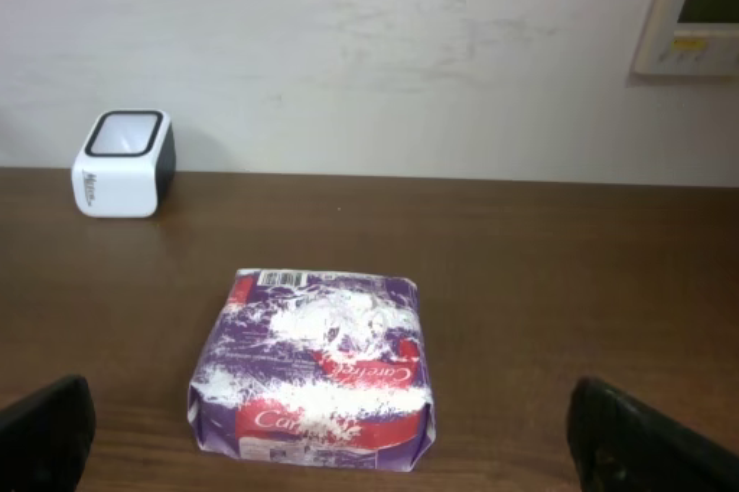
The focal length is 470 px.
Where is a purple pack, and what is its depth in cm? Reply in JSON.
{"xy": [309, 396], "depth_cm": 24.0}
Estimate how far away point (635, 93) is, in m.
0.560
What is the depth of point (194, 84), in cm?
58.3
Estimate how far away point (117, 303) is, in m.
0.391
